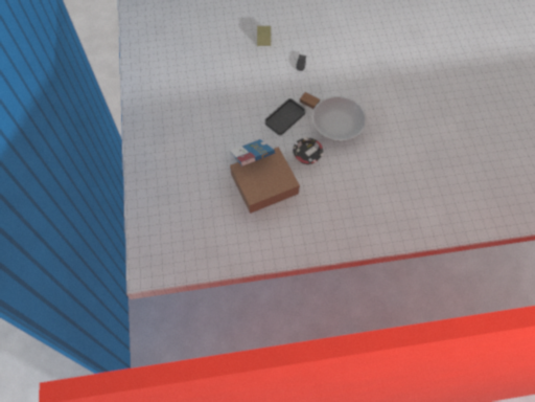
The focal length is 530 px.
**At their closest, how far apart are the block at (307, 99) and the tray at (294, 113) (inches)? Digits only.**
0.4

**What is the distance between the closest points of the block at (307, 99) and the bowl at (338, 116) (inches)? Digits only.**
0.4

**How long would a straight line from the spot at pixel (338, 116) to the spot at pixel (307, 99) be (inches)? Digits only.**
2.8

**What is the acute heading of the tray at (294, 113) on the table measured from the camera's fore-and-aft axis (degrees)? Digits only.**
42

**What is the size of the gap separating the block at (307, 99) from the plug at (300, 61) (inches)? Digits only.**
2.4

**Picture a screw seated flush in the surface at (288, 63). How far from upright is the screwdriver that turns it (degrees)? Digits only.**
0

